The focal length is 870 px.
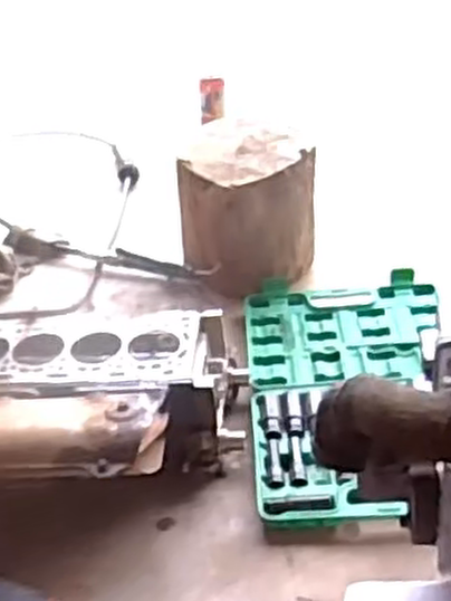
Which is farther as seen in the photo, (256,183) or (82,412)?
(256,183)

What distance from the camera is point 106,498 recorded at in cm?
105.0

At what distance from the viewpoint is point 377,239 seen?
1.489m

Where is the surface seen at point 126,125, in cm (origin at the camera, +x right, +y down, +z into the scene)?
(-20.9, -36.8, 184.3)

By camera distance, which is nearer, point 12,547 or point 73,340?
point 12,547

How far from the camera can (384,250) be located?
1458mm

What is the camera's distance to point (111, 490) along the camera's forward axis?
3.476 feet

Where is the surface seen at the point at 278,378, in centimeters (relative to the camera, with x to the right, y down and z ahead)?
(7.2, 10.7, 119.3)

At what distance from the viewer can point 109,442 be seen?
930mm

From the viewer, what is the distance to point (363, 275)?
140.3 centimetres

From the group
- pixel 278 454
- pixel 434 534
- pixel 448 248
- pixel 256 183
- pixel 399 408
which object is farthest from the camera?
pixel 448 248

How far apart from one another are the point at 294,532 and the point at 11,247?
784mm

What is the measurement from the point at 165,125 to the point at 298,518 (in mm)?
1099

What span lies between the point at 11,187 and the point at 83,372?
766 mm

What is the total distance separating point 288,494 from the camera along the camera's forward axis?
101.2 centimetres

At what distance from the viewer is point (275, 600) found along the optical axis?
924 millimetres

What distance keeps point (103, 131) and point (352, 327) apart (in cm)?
80.5

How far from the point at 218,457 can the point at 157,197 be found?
0.732m

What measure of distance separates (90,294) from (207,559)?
0.563m

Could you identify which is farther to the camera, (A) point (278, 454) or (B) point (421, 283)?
(B) point (421, 283)

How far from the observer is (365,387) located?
605 millimetres

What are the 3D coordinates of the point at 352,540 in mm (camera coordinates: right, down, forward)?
(144, 273, 990)

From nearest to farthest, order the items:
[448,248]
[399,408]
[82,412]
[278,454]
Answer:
[399,408] → [82,412] → [278,454] → [448,248]
